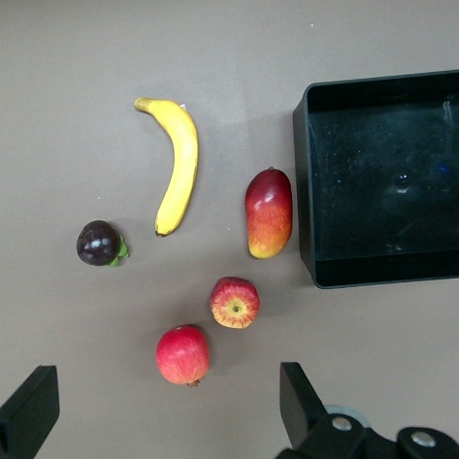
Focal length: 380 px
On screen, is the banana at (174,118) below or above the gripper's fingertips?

above

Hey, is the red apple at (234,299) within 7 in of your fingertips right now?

no

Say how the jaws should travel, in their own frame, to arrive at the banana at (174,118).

0.7 in to the left; 7.1 in up; 13.8 in forward

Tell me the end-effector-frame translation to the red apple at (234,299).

2.4 in to the right; 2.3 in down; 12.9 in forward

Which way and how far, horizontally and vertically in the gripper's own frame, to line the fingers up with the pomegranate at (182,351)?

0.3 in to the left; 5.2 in down

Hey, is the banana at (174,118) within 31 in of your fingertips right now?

yes

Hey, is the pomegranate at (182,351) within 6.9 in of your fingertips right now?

no

